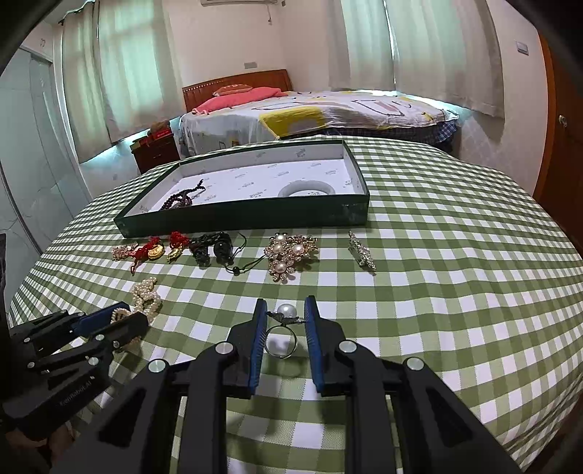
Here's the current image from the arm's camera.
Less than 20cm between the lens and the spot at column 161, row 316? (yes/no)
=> Yes.
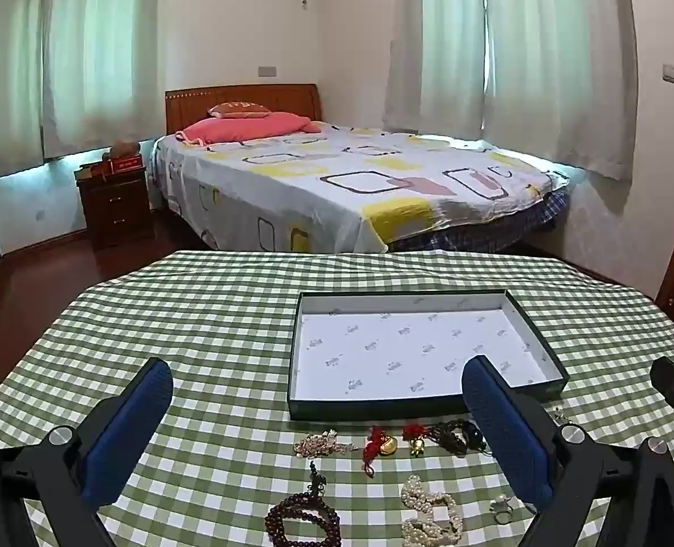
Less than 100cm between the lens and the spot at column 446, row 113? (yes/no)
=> No.
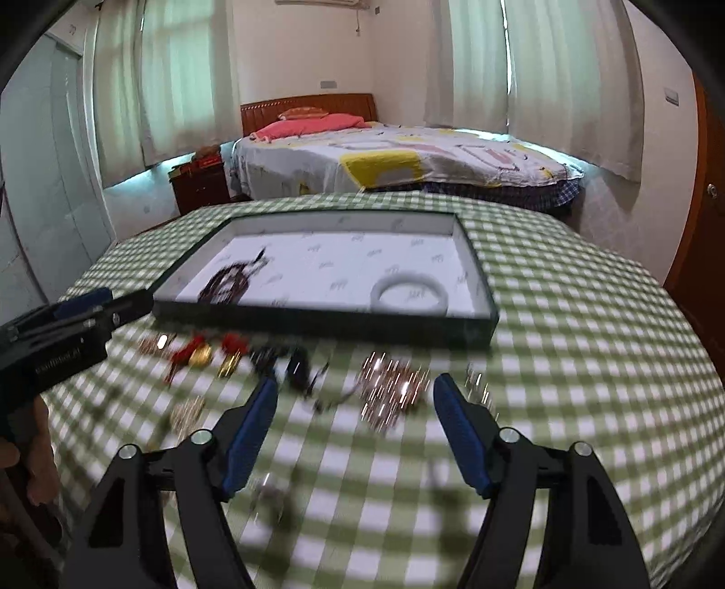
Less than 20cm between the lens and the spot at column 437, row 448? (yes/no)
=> Yes.
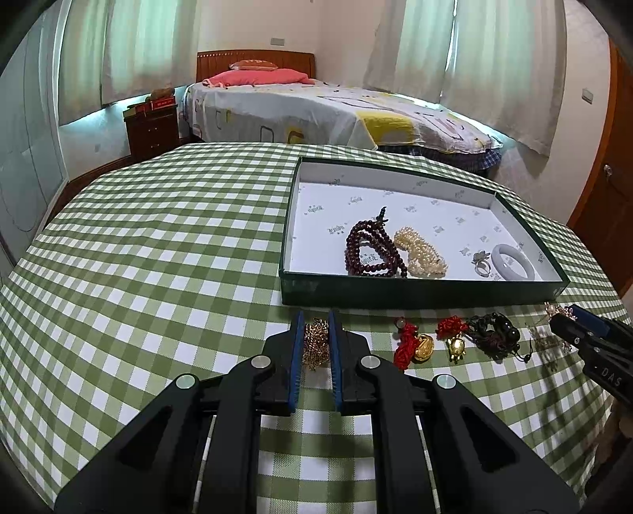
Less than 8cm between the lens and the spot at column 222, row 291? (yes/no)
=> No.
